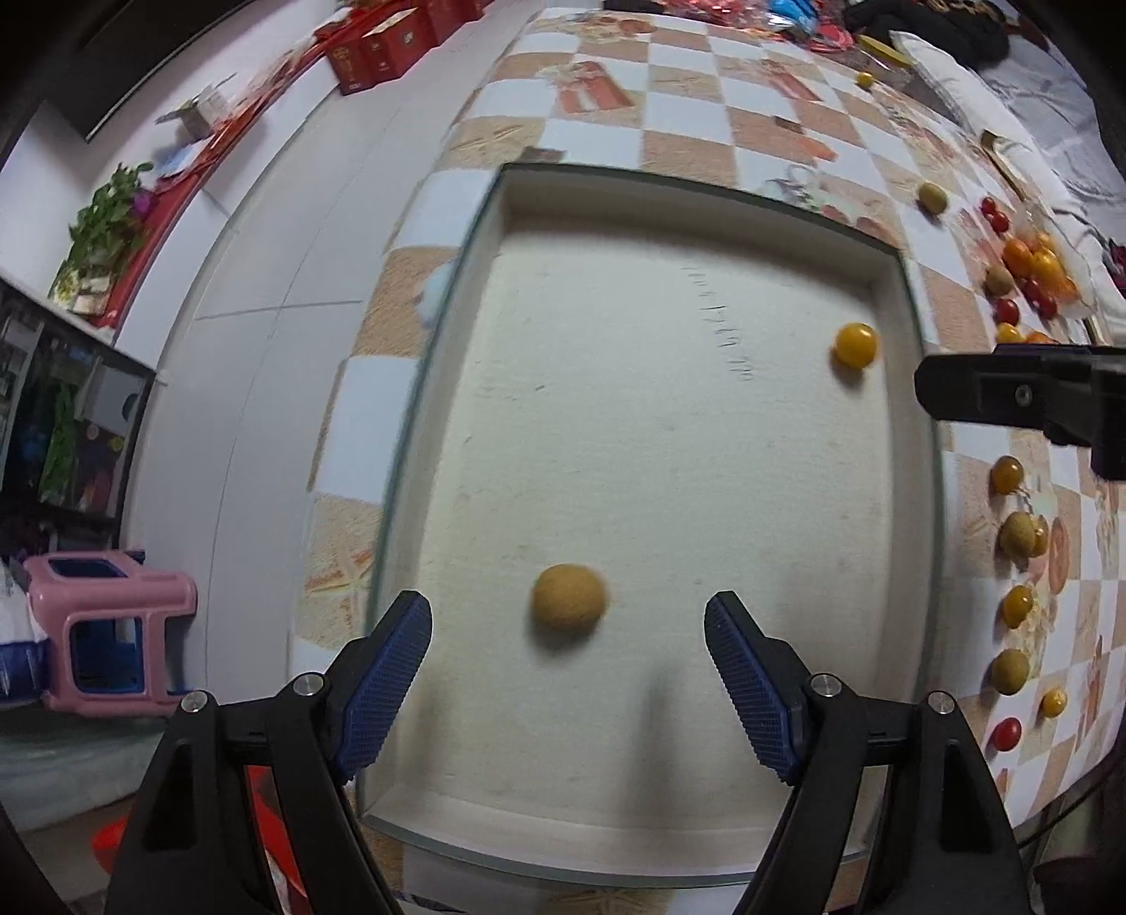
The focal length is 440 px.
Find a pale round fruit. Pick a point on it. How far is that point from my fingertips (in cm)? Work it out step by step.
Where the fingertips would meet: pixel (566, 593), depth: about 13.1 cm
Pale round fruit: pixel (568, 595), depth: about 13.9 cm
Ahead = object depth - fingertip depth = 13.9 - 13.1 = 0.8 cm
Right of the fingertips: about 0.1 cm
Down from the fingertips: about 0.3 cm
Distance = sqrt(ahead^2 + right^2 + down^2) = sqrt(0.8^2 + 0.1^2 + 0.3^2) = 0.9 cm
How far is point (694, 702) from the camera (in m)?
0.148
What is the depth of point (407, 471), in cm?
14.8
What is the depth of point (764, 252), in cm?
18.8
